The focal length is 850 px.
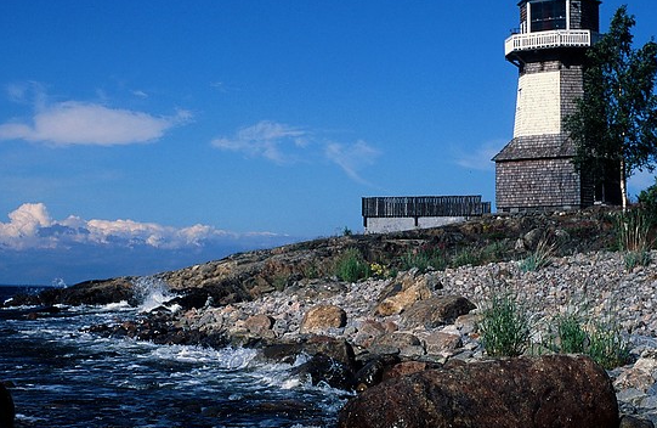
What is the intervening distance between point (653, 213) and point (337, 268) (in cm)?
882

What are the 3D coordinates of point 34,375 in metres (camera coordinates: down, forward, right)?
(2.30, 12.14, -4.20)

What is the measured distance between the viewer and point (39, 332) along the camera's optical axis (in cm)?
2061

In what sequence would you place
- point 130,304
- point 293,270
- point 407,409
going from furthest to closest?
point 130,304
point 293,270
point 407,409

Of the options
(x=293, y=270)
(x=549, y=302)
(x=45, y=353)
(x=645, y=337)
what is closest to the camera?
(x=645, y=337)

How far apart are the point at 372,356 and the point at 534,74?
3080 centimetres

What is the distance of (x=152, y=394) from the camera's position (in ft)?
32.7

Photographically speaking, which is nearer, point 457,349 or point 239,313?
point 457,349

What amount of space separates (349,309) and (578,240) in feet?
33.2

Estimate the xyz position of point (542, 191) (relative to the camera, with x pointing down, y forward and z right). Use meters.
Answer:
(-1.01, 38.58, 9.59)

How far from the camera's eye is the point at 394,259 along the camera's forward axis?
24.0m

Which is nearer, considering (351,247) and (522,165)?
(351,247)

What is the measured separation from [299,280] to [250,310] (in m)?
4.13

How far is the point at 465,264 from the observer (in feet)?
64.8

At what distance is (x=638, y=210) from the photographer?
2375 centimetres

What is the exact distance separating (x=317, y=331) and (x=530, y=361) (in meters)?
7.38

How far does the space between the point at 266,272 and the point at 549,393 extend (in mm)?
18641

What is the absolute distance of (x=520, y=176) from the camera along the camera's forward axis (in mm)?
39300

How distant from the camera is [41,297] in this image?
3791 centimetres

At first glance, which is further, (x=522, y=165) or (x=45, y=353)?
(x=522, y=165)

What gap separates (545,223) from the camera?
98.8 ft

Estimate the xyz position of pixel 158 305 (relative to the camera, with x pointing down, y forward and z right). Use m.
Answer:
(3.02, 28.01, -5.60)

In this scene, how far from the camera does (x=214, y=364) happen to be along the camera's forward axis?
42.4 feet
